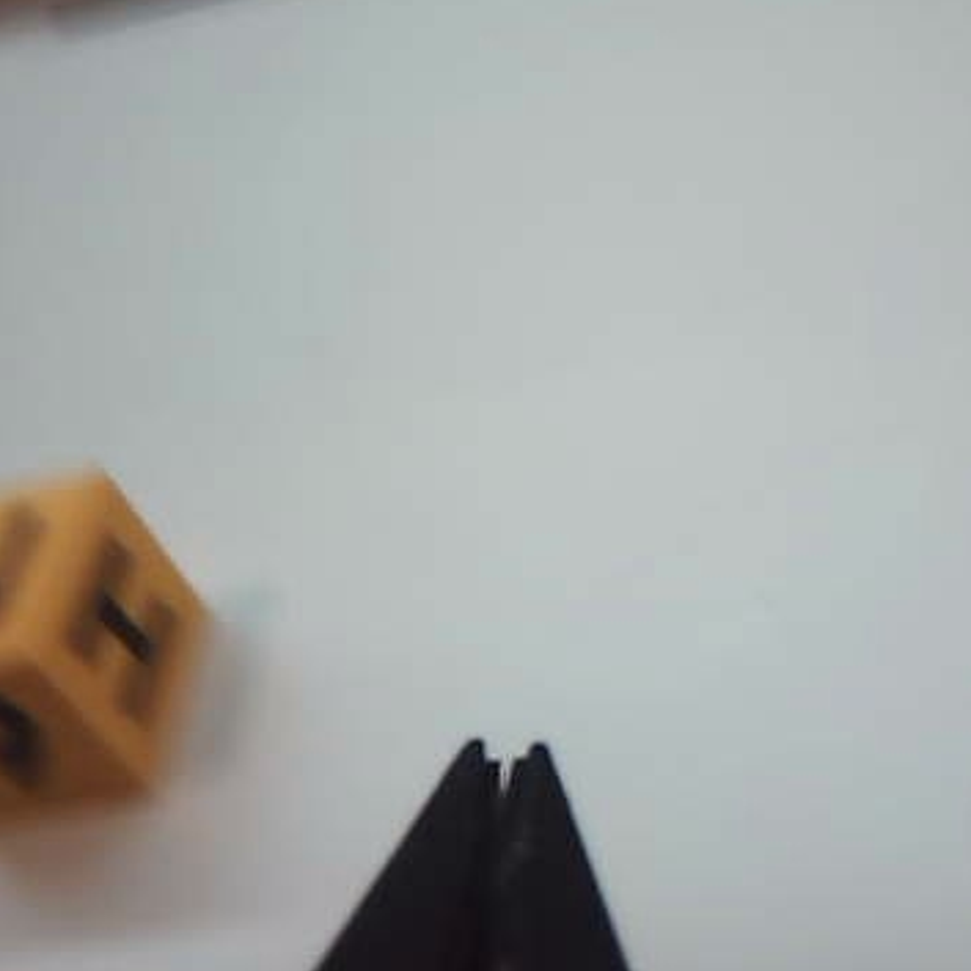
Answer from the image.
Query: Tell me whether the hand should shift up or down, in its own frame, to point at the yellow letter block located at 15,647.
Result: Down.
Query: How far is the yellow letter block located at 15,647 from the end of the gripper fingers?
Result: 18.2 cm.
